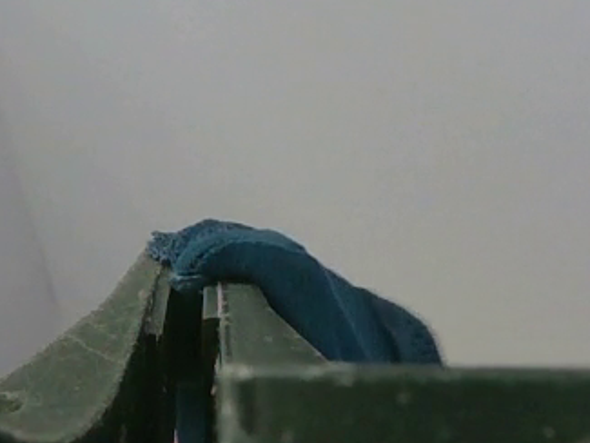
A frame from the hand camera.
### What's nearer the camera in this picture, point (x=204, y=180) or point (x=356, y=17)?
point (x=356, y=17)

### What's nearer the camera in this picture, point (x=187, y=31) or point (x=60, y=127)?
point (x=187, y=31)

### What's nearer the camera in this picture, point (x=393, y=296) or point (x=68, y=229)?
point (x=393, y=296)

